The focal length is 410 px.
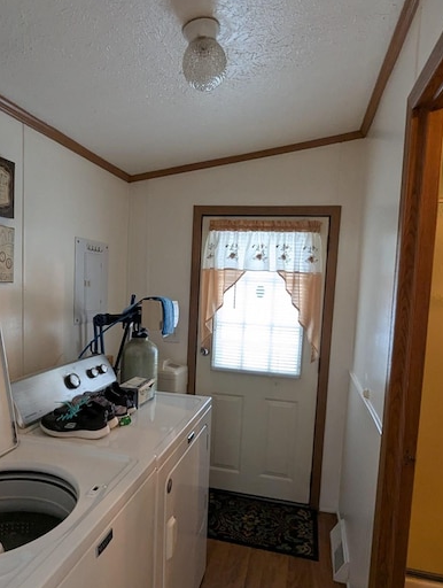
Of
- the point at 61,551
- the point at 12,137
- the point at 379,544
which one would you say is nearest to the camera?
the point at 61,551

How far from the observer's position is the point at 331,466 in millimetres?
2727

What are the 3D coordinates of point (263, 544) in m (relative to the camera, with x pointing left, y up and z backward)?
(-0.24, -1.49, -2.34)

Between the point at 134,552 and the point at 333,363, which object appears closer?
the point at 134,552

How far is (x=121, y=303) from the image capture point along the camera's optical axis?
291 centimetres

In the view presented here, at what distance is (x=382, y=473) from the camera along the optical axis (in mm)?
1453

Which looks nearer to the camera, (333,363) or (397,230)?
(397,230)

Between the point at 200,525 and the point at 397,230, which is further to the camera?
the point at 200,525

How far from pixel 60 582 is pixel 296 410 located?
219cm

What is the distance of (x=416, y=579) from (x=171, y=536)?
1.23 meters

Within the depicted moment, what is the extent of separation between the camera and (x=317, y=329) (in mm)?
2697

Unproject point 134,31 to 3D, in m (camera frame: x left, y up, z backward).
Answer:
(0.29, 0.86, -1.40)

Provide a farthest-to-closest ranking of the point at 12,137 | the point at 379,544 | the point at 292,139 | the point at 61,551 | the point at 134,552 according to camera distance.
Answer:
the point at 292,139 > the point at 12,137 > the point at 379,544 > the point at 134,552 > the point at 61,551

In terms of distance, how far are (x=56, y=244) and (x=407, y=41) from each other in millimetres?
1750

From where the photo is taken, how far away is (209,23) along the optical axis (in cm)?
136

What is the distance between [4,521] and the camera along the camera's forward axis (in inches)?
45.3

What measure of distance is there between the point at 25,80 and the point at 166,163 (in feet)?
4.01

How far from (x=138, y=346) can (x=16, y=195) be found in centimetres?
91

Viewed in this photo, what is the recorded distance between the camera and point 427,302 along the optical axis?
1422 mm

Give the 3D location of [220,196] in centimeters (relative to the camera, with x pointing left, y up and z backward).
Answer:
(1, 65, -284)

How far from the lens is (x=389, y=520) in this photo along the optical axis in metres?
1.44

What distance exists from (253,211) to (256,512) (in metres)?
2.01

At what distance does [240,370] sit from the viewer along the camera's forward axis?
284 centimetres
